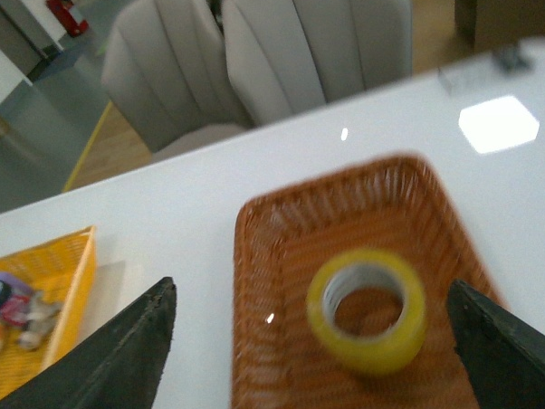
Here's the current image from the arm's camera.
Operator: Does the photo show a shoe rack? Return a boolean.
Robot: false
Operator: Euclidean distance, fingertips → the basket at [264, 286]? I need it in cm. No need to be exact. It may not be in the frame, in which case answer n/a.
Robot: approximately 33cm
